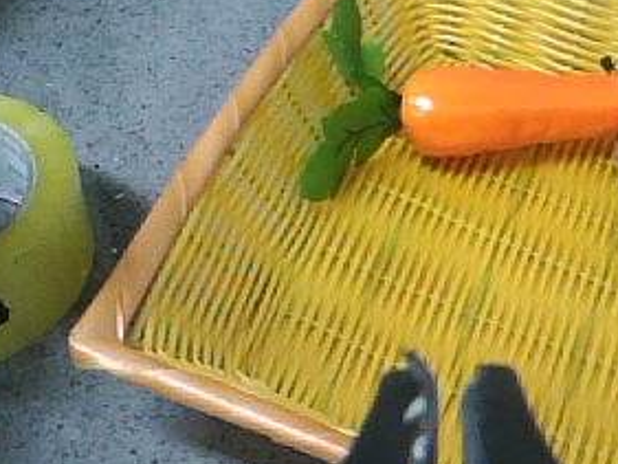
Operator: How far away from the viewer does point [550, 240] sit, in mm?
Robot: The depth is 457 mm.
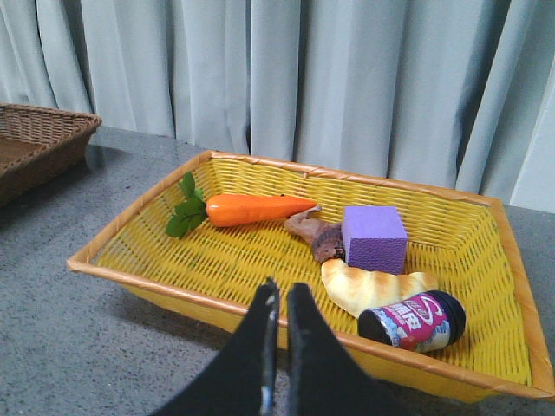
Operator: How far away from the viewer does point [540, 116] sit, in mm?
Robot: The depth is 594 mm.
